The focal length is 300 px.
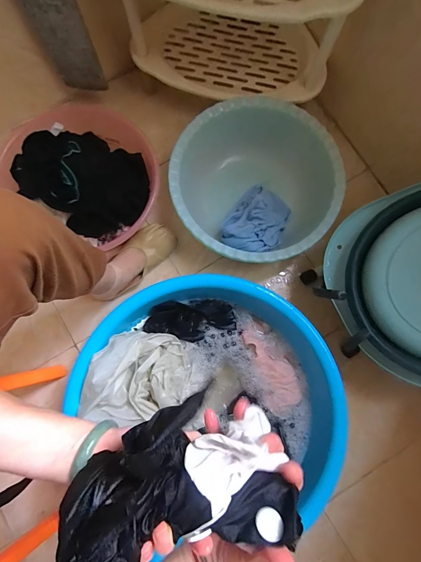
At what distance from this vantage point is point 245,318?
63.3cm

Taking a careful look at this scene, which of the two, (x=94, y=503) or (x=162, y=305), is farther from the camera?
(x=162, y=305)

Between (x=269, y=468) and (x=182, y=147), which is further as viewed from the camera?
(x=182, y=147)

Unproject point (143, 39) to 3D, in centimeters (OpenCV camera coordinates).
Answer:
(-16.9, -61.1, 76.3)

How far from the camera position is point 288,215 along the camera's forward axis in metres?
0.763

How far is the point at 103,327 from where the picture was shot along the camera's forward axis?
1.799 ft

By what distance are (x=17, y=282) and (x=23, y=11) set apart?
2.030 feet

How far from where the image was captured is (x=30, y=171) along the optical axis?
0.593 m

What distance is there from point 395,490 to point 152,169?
898 millimetres

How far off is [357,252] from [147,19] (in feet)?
2.440

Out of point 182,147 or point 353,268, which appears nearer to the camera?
point 353,268

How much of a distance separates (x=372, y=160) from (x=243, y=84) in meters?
0.379

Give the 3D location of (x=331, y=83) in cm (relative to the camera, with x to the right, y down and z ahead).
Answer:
(29.2, -47.5, 72.5)

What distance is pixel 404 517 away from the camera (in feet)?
2.062

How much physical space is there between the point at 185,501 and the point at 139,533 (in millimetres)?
41

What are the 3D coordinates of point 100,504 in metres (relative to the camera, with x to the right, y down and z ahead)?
(-0.083, 0.169, 0.220)

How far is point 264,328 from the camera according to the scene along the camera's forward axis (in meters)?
0.631

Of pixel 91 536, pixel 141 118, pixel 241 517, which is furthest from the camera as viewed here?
pixel 141 118

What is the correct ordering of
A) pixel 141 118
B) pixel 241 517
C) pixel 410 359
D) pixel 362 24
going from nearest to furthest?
1. pixel 241 517
2. pixel 410 359
3. pixel 362 24
4. pixel 141 118

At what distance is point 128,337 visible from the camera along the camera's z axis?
1.829 feet

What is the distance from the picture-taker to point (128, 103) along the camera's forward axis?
0.823m

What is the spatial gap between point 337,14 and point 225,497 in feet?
2.425

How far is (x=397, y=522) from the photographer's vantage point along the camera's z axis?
62.4 centimetres
